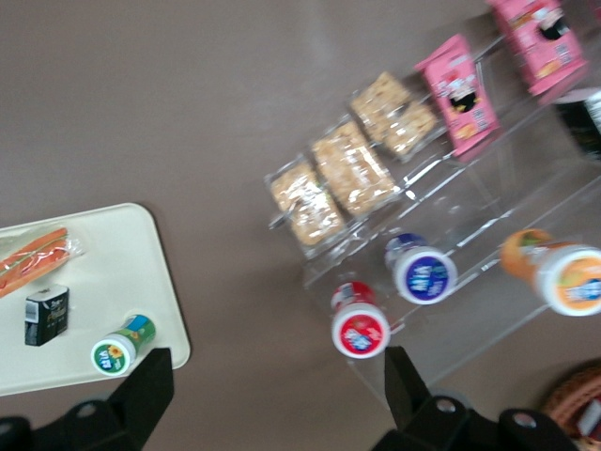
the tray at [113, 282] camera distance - 0.545 meters
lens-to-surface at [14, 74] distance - 0.492 meters
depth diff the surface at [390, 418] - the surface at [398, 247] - 0.185 meters
